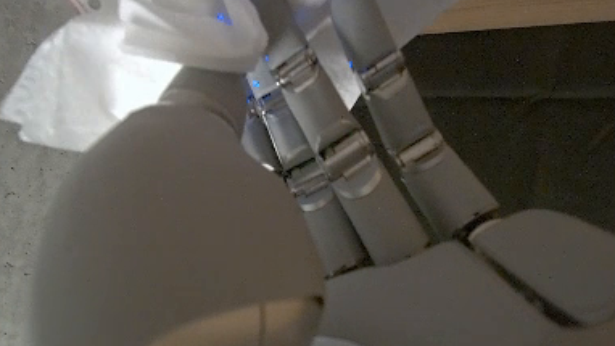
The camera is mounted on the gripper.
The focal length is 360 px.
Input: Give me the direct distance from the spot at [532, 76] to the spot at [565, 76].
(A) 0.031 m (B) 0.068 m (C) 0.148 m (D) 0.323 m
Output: A
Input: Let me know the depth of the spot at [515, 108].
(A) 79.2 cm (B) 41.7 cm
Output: B
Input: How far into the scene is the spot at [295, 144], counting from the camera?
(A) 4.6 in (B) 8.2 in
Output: A
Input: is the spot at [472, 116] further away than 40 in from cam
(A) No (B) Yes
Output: A
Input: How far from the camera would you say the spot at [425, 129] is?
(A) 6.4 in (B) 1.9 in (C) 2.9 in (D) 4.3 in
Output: D
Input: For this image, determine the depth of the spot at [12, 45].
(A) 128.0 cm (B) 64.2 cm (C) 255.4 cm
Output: B
